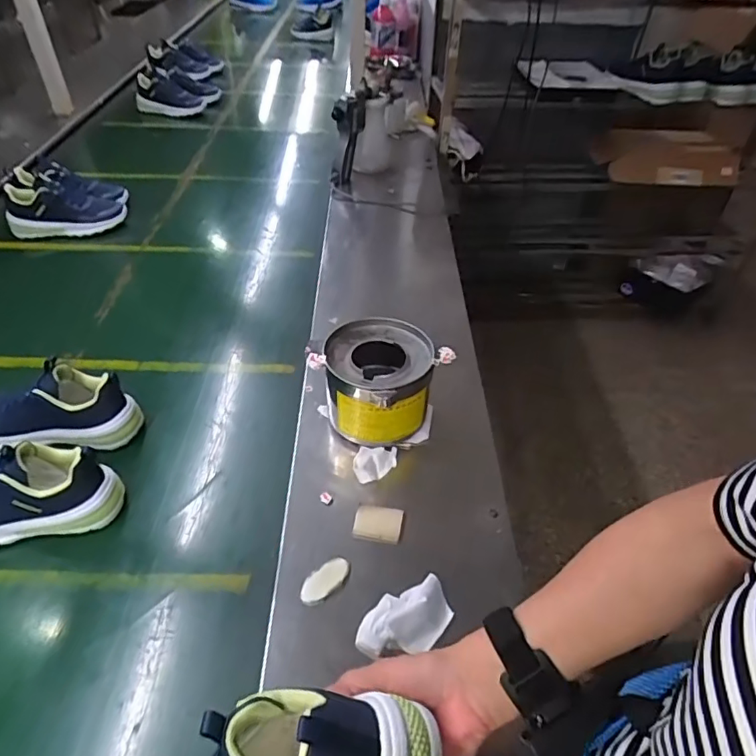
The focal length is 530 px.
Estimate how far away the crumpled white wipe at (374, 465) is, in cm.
67.7
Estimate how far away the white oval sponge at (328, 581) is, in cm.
57.0
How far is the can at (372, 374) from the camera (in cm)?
70.8
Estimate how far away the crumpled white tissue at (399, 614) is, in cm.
53.3
